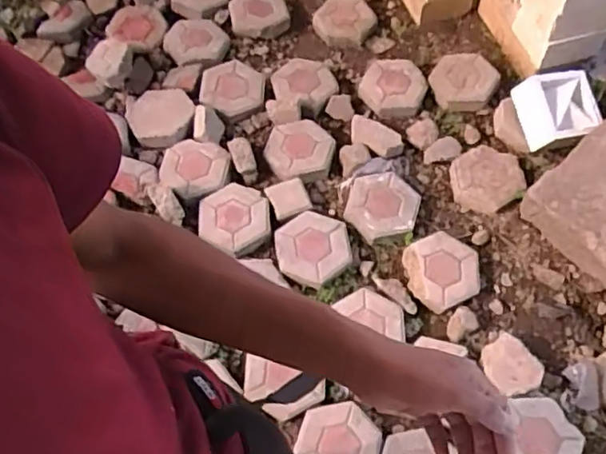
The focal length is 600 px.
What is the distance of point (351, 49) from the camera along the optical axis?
2.034 m

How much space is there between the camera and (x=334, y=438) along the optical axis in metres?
1.429

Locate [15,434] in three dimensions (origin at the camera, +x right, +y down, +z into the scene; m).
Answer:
(-0.118, 0.085, 0.245)

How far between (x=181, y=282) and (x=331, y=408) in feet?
3.488

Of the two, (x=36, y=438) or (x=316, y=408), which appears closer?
(x=36, y=438)

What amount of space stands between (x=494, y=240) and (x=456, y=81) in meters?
0.548

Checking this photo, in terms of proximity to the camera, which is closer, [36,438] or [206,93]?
[36,438]

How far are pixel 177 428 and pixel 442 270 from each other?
1269 millimetres

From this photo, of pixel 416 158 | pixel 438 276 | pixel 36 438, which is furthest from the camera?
pixel 416 158

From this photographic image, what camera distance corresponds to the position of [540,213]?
1.618 m

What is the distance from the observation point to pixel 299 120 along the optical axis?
1820 mm

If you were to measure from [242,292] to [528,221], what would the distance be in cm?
138.0

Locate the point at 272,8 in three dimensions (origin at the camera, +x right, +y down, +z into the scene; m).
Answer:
(-0.106, -0.750, 2.045)

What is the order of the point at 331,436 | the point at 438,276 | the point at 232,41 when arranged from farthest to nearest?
1. the point at 232,41
2. the point at 438,276
3. the point at 331,436

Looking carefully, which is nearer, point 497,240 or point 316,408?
point 316,408

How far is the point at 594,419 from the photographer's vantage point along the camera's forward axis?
4.913 feet

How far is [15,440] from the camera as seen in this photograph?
0.244 m

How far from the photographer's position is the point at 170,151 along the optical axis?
5.845ft

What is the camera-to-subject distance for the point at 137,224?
1.531 feet

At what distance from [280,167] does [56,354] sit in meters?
1.509

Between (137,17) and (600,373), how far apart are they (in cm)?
176.3

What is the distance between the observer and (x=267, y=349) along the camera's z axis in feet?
1.604

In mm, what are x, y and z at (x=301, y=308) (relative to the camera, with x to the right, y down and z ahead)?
(-2, 64, 469)
